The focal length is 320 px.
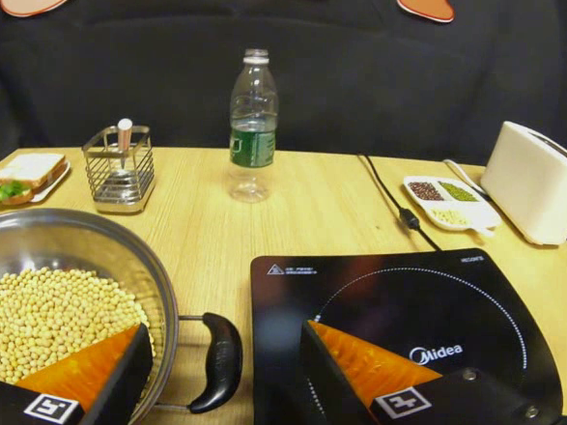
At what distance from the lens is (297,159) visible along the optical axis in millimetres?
587

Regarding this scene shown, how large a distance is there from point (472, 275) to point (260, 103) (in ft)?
1.09

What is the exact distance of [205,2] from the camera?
0.45m

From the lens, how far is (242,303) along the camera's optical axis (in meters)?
0.29

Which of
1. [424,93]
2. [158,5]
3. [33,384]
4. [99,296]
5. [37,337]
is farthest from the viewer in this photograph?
[424,93]

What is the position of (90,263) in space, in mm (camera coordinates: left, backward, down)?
(187, -258, 61)

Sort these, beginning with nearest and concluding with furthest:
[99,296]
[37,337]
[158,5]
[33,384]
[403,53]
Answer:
[33,384] → [37,337] → [99,296] → [158,5] → [403,53]

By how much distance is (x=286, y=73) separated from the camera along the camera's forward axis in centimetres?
57.6

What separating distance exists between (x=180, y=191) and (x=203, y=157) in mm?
135

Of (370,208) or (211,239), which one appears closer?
(211,239)

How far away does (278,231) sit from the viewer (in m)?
0.40

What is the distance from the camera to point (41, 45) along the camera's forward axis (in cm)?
42.5

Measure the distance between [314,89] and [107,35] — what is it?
459 millimetres

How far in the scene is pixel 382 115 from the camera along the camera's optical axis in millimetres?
662

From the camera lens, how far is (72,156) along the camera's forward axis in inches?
20.03

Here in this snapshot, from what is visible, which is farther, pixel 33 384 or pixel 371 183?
pixel 371 183

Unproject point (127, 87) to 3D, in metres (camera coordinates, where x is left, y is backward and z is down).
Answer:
(0.319, -0.542, -0.303)

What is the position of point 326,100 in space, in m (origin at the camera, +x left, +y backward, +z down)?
(-0.103, -0.626, -0.269)

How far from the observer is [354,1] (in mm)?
482

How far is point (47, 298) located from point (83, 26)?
0.61 m

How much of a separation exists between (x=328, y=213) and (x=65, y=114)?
63.4 cm

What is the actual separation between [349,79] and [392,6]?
234 millimetres
